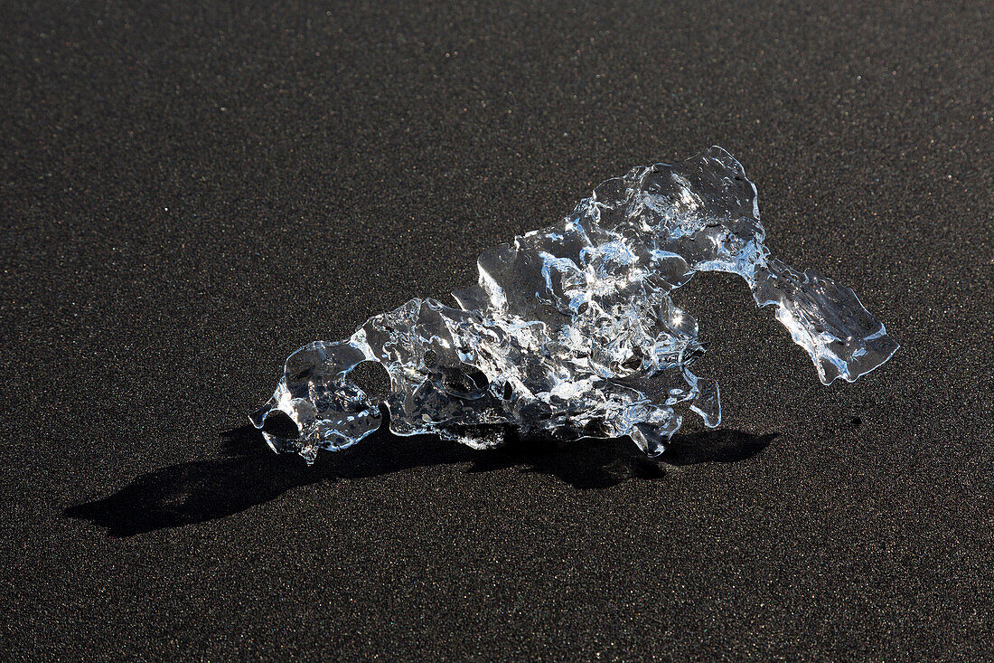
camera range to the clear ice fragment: 0.58 metres
